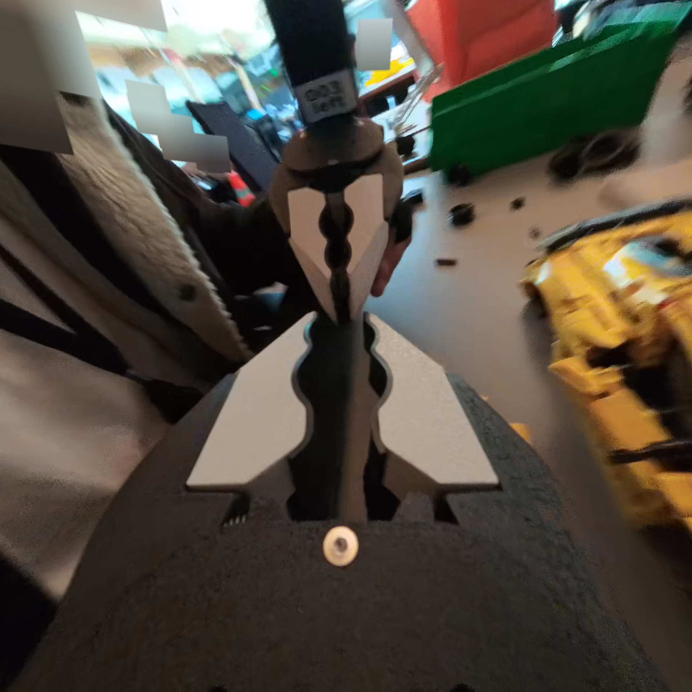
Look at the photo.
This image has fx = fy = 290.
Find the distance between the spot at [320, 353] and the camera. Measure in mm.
About 263 mm from the camera.
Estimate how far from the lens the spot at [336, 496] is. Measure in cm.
Approximately 17.9 cm.
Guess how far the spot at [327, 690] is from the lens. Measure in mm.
36 mm.
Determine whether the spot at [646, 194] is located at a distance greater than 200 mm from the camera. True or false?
true
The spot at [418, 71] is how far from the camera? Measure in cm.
The spot at [418, 71] sits about 92.8 cm away.
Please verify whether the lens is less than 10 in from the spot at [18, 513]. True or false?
true
